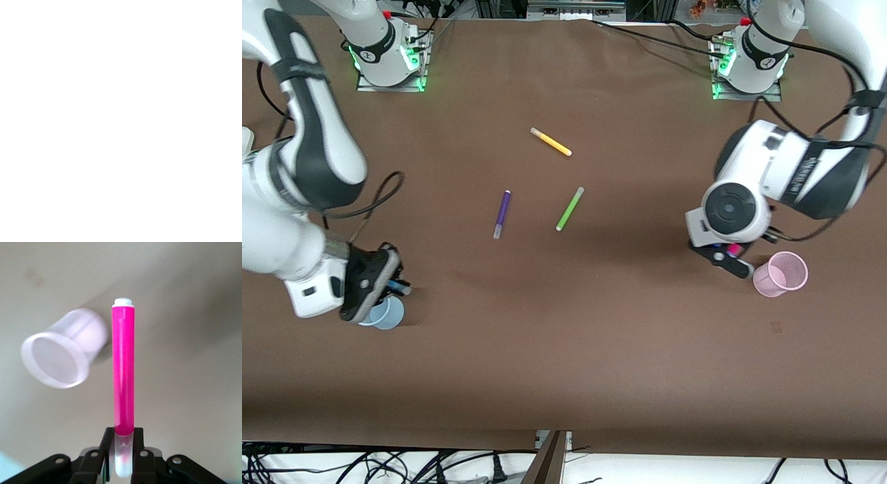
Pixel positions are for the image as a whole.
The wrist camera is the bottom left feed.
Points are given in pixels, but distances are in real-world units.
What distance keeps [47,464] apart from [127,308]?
103mm

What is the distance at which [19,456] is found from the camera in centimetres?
71.5

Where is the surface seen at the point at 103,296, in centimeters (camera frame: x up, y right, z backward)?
(10.1, -2.6, -30.0)

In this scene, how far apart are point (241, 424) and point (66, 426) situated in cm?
42.6

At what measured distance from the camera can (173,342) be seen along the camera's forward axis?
1.026 feet

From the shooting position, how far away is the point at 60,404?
1.608 ft

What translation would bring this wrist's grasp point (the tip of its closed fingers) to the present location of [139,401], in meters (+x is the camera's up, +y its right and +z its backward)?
(-0.018, 0.038, -0.249)

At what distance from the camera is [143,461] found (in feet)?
0.356

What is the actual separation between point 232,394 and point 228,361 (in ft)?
0.245

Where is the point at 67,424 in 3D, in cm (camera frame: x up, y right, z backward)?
(-16.5, -14.1, -53.2)

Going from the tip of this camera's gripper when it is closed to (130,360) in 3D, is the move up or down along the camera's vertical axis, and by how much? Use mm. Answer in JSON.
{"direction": "up", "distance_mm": 66}

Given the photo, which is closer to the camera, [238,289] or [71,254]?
[238,289]

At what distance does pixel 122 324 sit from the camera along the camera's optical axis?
131 millimetres

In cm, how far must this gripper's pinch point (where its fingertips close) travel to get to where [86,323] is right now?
18.2

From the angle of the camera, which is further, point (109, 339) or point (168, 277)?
point (109, 339)

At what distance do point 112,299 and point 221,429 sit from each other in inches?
13.44

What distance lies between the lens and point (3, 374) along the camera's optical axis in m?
0.479

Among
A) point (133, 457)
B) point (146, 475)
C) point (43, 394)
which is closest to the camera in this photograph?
point (146, 475)

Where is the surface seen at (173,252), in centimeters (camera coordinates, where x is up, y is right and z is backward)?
(13.9, 6.5, -24.0)

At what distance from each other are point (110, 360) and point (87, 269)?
159 mm

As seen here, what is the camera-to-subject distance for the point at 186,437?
0.438 m

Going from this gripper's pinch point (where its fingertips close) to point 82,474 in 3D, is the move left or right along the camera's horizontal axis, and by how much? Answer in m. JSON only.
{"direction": "left", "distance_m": 0.021}

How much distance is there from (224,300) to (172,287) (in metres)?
0.074

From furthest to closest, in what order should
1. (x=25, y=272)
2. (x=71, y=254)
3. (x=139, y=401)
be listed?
(x=139, y=401), (x=25, y=272), (x=71, y=254)

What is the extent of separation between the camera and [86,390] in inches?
17.21

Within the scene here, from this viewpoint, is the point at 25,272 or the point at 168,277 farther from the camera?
the point at 25,272

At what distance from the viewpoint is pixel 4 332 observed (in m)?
0.400
